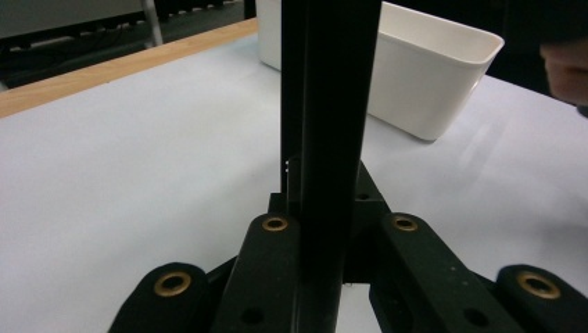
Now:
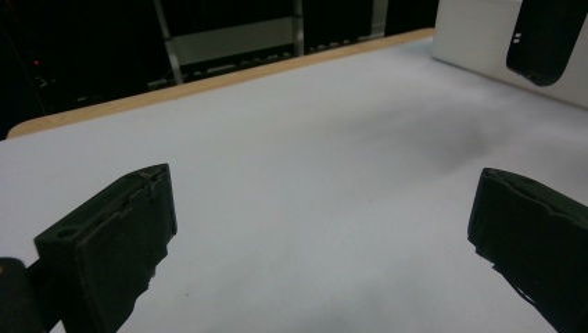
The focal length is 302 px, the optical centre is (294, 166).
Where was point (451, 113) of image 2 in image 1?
[268, 145]
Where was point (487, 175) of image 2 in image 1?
on the gripper
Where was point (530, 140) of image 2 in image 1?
hidden
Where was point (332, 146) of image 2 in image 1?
[113, 226]
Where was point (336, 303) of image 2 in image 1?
out of view
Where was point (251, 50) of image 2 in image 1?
[88, 20]
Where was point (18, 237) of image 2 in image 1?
out of view
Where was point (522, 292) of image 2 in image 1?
on the gripper
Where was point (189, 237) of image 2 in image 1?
out of view
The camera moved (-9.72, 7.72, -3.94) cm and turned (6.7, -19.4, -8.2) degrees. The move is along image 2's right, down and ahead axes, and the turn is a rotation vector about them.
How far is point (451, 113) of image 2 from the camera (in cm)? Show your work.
Same point in image 1: (268, 145)
Lens distortion: small
With the camera's turn undone = (268, 145) rotated by (-6.7, 19.4, 8.2) degrees = (373, 184)
Disparity in x = 373 − 451 = -78 px
Pixels from centre = 373 − 294 = 79 px
Depth = (focal length × move right − pixels from centre × move ahead) ÷ disparity = (302 × (-9.72) − 79 × (-3.94)) ÷ (-78) = (-2935.44 − (-311.26)) ÷ (-78) = -2624.18 ÷ (-78) = 33.6 cm
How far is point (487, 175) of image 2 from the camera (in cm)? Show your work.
Same point in image 1: it moves with the camera, so can't triangulate
Estimated depth ≈ 8.3 cm
